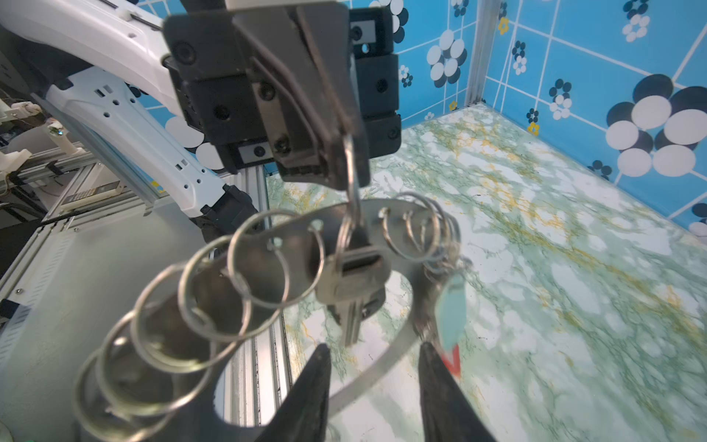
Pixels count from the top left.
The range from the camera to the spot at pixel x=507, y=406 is 315 mm.
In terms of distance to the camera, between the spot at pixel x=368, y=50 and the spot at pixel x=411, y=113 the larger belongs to the spot at pixel x=411, y=113.
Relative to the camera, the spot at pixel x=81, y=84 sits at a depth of 283 mm.
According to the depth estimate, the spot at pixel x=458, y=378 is 331 mm from the camera.
